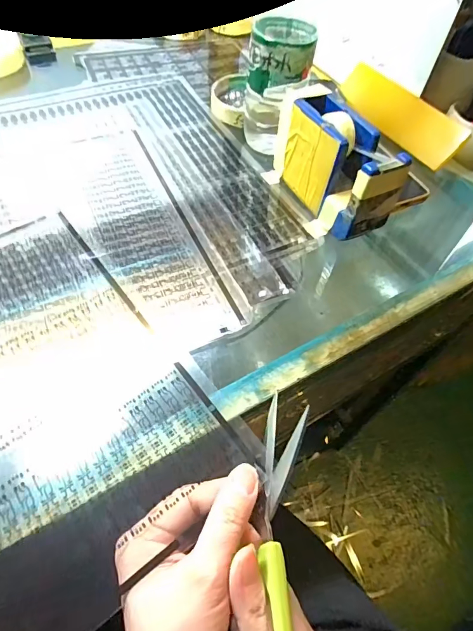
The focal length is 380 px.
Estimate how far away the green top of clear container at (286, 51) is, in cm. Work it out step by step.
Opposite edges: (262, 17), (262, 95)
Physical size ≈ 7.8 cm
Size in the image = 95 - 17 = 78 px
Distance from the camera = focal length · physical size / size in the image = 380 · 7.8 / 78 = 38.0 cm
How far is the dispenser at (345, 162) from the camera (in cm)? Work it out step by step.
Opposite edges: (283, 100), (384, 225)
Physical size ≈ 15.0 cm
Size in the image = √((384 - 283)² + (225 - 100)²) = 161 px
Distance from the camera = focal length · physical size / size in the image = 380 · 15.0 / 161 = 35.4 cm
